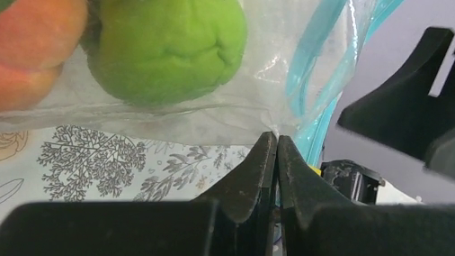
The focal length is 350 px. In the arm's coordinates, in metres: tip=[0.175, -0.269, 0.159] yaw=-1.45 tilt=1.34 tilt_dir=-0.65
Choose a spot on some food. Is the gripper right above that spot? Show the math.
Food: at (147, 50)
Going straight down, the gripper lands at: (44, 123)
Error right in the picture ~ -0.032 m (measured in the arm's xy plane; from this camera angle, the point appears right of the landing spot)
Error up in the picture ~ 0.038 m
Picture right, in the arm's axes = (cos(yaw), sin(yaw)) = (cos(-1.45), sin(-1.45)) = (0.121, -0.993)
Picture up, in the arm's axes = (-sin(yaw), cos(yaw)) = (0.993, 0.121)
Move = error right * picture right + error up * picture up = -0.032 * (0.121, -0.993) + 0.038 * (0.993, 0.121) = (0.034, 0.036) m
New position = tip + move = (0.175, -0.269) + (0.034, 0.036) = (0.209, -0.233) m
Length of the move = sqrt(0.034**2 + 0.036**2) = 0.050 m
Lined up (within 0.02 m)? 0.050 >= 0.02, so no
